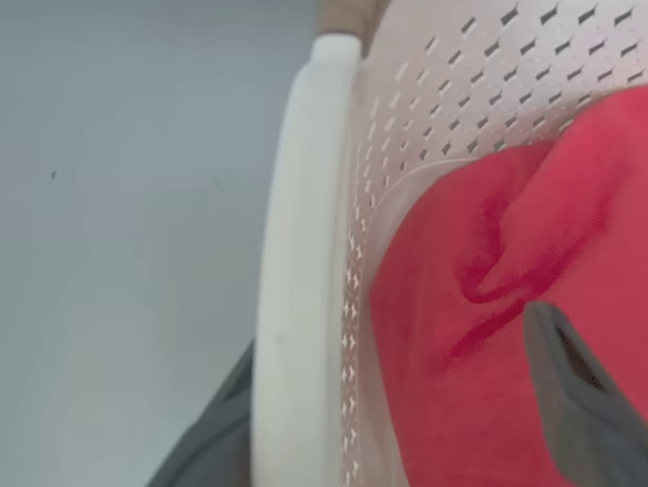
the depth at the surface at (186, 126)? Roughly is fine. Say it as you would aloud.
twenty-one centimetres
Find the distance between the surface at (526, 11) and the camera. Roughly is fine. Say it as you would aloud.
fourteen centimetres
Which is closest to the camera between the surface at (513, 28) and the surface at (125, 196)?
the surface at (513, 28)
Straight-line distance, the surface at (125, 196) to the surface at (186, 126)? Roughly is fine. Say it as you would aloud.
three centimetres
